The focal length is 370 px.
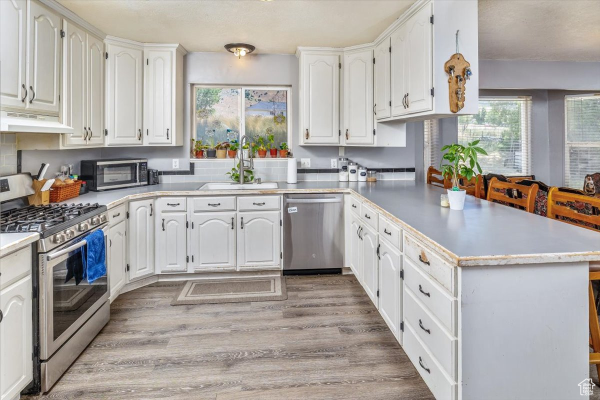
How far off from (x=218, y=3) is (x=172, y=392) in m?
2.62

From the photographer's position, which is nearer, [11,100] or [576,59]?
[11,100]

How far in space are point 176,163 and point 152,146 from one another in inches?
13.7

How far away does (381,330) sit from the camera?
2.57 meters

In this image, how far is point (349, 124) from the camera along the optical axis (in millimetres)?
3922

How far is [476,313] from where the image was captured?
1417 mm

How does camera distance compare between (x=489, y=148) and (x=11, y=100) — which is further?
(x=489, y=148)

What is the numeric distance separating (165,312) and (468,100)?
9.12 feet

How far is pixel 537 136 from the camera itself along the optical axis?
18.5 feet

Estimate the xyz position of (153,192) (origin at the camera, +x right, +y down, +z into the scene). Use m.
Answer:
(-1.34, -0.07, 3.38)

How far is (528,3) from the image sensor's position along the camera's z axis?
2859mm

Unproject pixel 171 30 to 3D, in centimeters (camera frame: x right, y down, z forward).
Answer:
(-116, -153, 336)

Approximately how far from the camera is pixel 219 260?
3.56m

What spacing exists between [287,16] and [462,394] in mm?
2849

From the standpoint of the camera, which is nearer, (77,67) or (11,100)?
(11,100)

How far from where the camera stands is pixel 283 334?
2549mm

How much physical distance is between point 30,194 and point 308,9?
244 cm

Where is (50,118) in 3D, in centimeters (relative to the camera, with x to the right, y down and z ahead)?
(-178, -59, 266)

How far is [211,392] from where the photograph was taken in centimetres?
194

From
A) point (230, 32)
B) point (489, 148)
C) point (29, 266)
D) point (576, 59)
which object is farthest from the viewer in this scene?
point (489, 148)

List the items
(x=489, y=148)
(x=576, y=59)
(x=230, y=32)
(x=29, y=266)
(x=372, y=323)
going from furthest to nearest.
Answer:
(x=489, y=148) > (x=576, y=59) > (x=230, y=32) > (x=372, y=323) > (x=29, y=266)

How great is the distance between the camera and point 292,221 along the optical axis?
11.8 ft

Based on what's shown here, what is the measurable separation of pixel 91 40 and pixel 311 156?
236 centimetres
